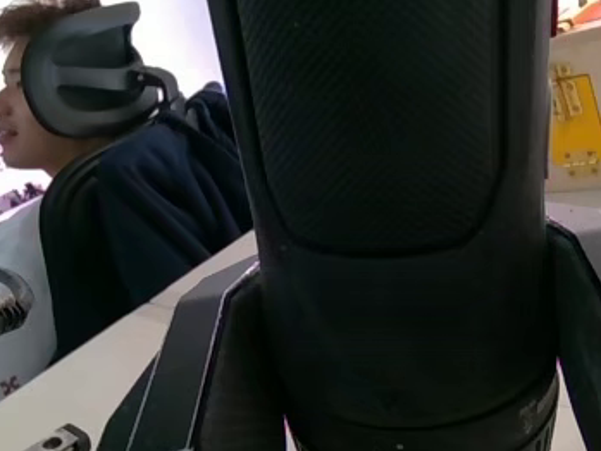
Operator: Say which is more distant from the camera: the surface at (49,90) or the surface at (531,324).
Robot: surface at (49,90)
Operator: Give me the depth of the surface at (527,28). [centimetres]
Robot: 6.2
Operator: Distance of the surface at (324,11) from the lens in centimetres?
Robot: 6.1
Operator: The surface at (161,444): more than 10 cm from the lens or not? (Y/N)
Robot: N
Operator: How far is the surface at (49,226) from where the picture was taken in centimetres?
Robot: 94.2
Operator: what is distance between the surface at (161,444) and the surface at (531,324)
[centimetres]
Robot: 4.3
Operator: Are the camera and the surface at (338,55) separated by more than 11 cm? (Y/N)
Robot: N
